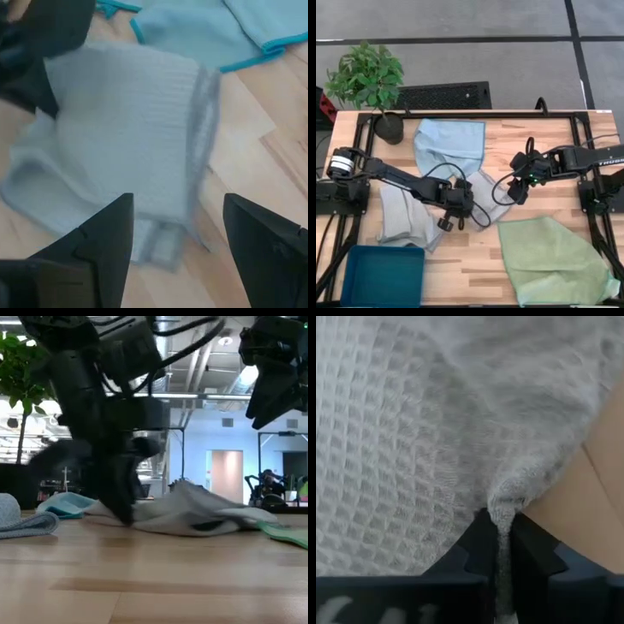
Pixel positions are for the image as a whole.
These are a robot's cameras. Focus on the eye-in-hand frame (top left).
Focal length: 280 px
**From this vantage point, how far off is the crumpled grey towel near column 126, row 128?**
25.3 centimeters

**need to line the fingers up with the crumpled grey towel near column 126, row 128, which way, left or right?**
left

